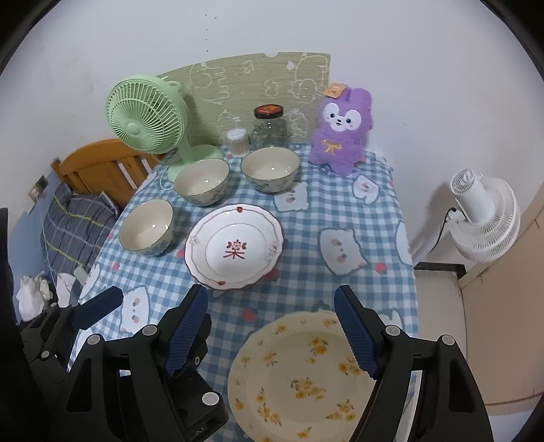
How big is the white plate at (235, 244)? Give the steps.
Actual size ≈ 17.5 cm
Edge pixels: (185, 251), (283, 241)
Size in the image = √((283 − 185)² + (251 − 241)²) = 99 px
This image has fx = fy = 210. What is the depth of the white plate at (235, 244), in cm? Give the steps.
Distance = focal length × actual size / size in the image = 210 × 17.5 / 99 = 37.1 cm
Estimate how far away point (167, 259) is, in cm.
38.6
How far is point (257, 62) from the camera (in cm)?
39.0
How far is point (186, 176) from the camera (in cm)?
44.4
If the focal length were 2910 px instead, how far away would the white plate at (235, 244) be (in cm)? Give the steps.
Distance = focal length × actual size / size in the image = 2910 × 17.5 / 99 = 514.4 cm
